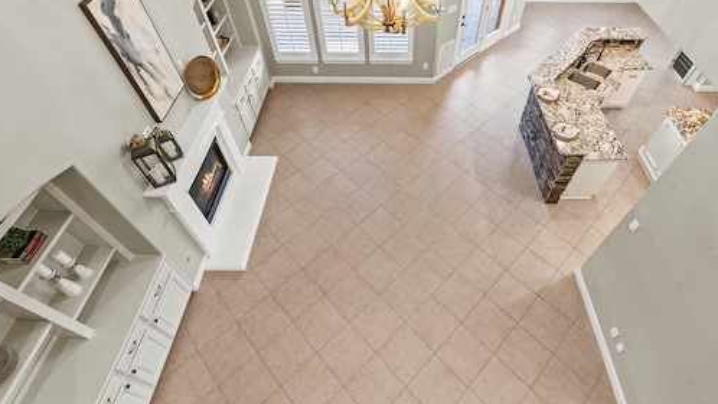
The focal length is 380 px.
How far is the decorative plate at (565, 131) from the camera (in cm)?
510.9
